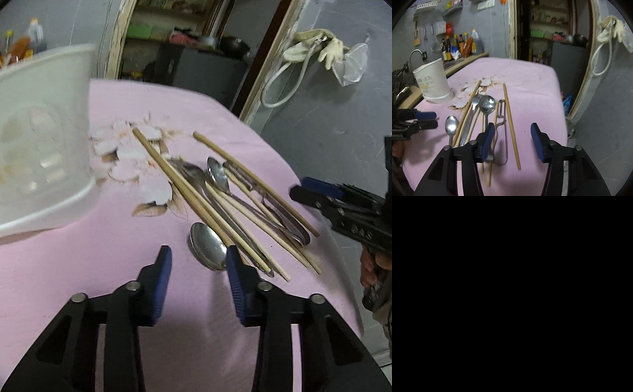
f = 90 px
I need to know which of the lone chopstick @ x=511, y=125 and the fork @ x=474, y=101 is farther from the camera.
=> the fork
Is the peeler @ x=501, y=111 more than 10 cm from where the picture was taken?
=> yes
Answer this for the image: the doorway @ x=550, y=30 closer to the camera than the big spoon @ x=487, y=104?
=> no
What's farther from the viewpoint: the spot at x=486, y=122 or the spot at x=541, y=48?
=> the spot at x=541, y=48
